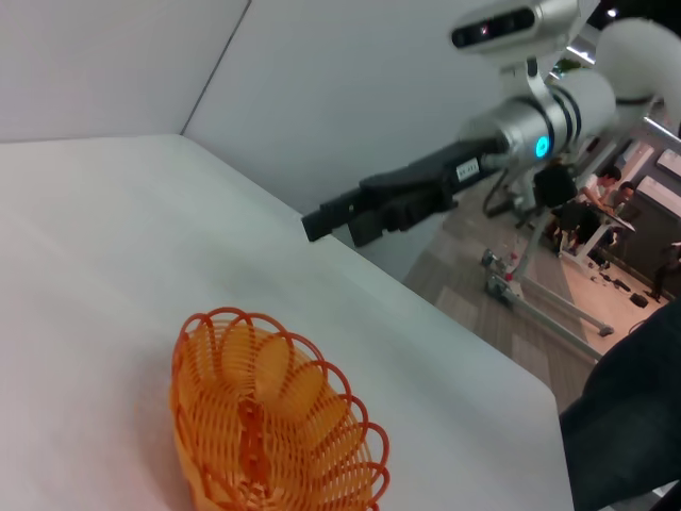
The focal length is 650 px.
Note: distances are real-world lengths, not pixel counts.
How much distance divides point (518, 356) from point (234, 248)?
252.0cm

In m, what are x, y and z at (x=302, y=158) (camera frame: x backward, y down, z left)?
(-0.821, -0.128, 0.039)

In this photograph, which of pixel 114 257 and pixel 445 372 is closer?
pixel 114 257

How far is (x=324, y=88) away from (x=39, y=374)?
52.9 cm

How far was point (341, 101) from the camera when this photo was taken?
0.786m

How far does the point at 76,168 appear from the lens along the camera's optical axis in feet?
1.922

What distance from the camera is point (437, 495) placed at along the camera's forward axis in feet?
1.495

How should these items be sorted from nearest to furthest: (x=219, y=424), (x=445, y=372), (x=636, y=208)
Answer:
(x=219, y=424) → (x=445, y=372) → (x=636, y=208)

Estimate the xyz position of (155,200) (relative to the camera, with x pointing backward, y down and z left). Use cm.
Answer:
(-62.1, -5.5, 16.9)

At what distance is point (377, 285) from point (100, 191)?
12.69 inches

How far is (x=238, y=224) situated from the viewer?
2.240 ft

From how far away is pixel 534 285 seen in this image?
413.0 centimetres

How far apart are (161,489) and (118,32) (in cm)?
43.3

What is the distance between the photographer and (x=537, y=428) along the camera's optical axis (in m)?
0.651

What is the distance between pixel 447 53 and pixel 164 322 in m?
0.468

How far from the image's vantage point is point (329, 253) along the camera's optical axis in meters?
0.753

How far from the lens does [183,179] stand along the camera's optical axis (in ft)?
2.319

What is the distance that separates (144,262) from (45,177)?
0.392 feet

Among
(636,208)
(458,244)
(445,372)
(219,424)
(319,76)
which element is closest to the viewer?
(219,424)

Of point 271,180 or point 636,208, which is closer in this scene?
point 271,180

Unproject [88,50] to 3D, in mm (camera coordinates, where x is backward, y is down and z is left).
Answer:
(-577, -183, 215)

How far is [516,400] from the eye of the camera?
2.236 feet

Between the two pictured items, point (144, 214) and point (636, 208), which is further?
point (636, 208)
